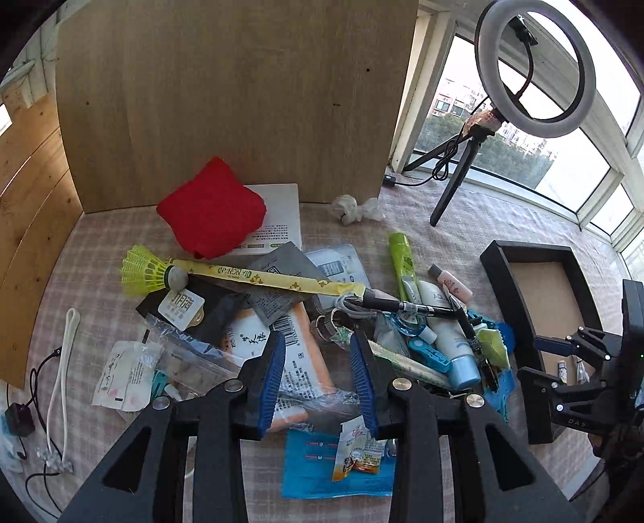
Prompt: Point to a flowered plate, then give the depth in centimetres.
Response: The camera can't see the flowered plate from here.

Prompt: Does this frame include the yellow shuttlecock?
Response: yes

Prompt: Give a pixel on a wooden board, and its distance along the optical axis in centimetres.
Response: (234, 97), 23.5 centimetres

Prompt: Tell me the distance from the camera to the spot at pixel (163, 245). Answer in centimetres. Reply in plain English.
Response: It's about 29.4 centimetres away.

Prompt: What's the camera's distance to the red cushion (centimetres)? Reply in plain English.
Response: It's 24.2 centimetres away.

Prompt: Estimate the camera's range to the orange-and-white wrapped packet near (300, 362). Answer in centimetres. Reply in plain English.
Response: Around 19.4 centimetres.

